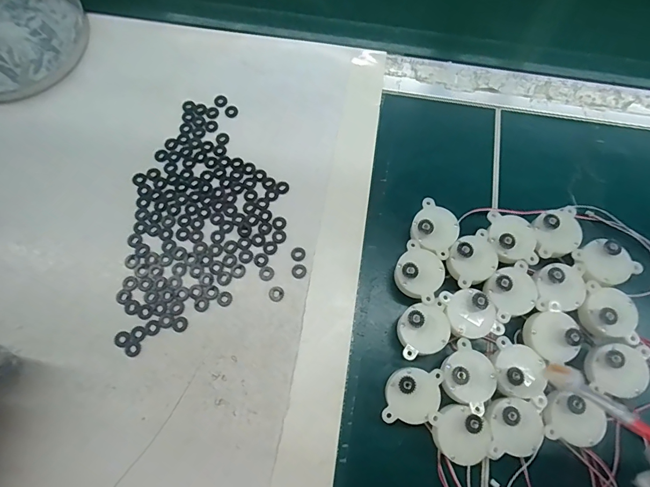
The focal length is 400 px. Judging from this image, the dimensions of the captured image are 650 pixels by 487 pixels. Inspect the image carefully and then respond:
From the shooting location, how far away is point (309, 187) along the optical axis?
309 mm

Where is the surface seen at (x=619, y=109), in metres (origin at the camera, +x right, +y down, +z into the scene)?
(0.249, -0.113, 0.331)

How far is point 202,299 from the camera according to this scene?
0.283m

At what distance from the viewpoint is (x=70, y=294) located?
0.285m

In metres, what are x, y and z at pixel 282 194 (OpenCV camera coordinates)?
(-0.033, -0.038, 0.310)

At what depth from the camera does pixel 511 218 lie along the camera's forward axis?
0.913 feet

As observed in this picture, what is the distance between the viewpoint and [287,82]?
1.118ft

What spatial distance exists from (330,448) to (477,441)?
0.091 m

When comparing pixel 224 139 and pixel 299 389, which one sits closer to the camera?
pixel 299 389

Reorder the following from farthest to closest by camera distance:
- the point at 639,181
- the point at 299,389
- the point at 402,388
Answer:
the point at 639,181 > the point at 299,389 > the point at 402,388

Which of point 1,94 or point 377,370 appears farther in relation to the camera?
point 1,94

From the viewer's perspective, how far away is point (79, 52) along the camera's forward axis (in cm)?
34.5

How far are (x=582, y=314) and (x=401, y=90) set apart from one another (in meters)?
0.222

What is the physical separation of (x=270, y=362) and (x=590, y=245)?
235mm

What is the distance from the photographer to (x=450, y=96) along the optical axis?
0.338m

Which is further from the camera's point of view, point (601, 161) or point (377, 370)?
point (601, 161)

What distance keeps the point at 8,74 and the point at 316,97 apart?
0.264 meters

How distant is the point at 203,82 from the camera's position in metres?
0.349

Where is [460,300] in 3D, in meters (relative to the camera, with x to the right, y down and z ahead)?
(0.089, 0.037, 0.259)

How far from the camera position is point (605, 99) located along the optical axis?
1.095 feet

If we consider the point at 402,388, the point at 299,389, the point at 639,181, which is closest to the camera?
the point at 402,388

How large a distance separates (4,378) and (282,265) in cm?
19.3

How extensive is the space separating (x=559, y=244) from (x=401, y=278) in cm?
11.4
